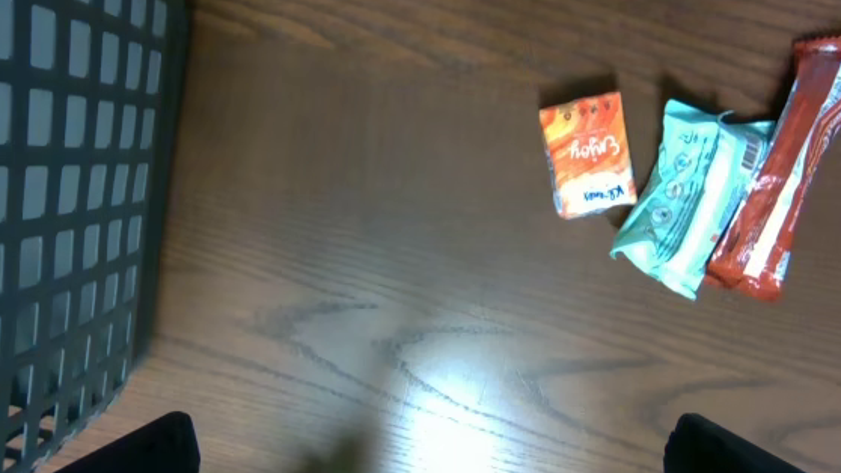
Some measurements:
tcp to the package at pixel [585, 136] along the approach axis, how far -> 0.249 m
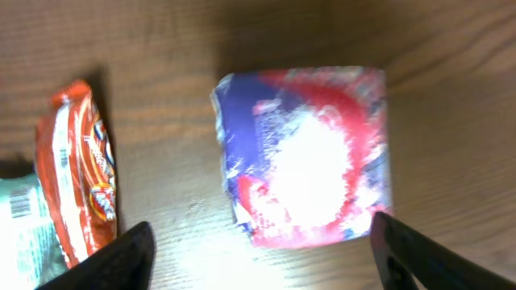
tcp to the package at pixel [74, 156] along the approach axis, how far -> 0.105 m
